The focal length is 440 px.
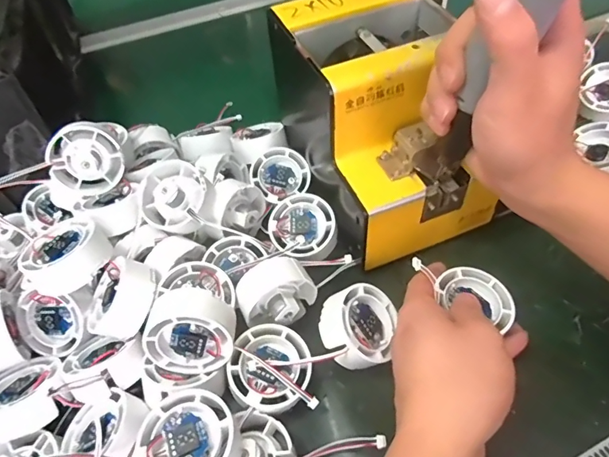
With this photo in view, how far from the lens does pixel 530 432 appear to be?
277 millimetres

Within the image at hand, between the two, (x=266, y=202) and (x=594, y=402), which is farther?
(x=266, y=202)

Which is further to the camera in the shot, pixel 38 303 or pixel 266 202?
pixel 266 202

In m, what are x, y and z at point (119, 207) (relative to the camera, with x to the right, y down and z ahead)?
(-0.142, -0.016, 0.337)

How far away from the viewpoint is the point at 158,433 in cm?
24.7

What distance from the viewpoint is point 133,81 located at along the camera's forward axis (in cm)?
138.8

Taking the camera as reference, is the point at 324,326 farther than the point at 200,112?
No

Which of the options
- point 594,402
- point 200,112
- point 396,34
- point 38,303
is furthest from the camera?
point 200,112

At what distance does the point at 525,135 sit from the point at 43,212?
38.1 cm

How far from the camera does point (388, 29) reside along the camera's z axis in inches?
14.40

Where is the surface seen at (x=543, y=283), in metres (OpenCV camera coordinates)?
(0.186, 0.043, 0.341)

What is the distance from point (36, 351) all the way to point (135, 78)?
1.252 m

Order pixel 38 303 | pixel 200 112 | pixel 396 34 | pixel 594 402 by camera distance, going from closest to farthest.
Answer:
pixel 594 402 → pixel 38 303 → pixel 396 34 → pixel 200 112

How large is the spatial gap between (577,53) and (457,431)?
7.83 inches

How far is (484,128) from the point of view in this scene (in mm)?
225

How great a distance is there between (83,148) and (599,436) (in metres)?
0.413

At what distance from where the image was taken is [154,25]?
68.6 centimetres

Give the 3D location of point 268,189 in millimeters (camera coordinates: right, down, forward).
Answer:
(-33, -35, 394)

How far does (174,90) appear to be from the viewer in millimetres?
1435

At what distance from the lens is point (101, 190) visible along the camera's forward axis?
35.7cm

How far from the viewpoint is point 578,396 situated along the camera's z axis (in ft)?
0.946

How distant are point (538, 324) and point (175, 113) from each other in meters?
1.388

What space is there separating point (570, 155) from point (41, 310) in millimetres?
358
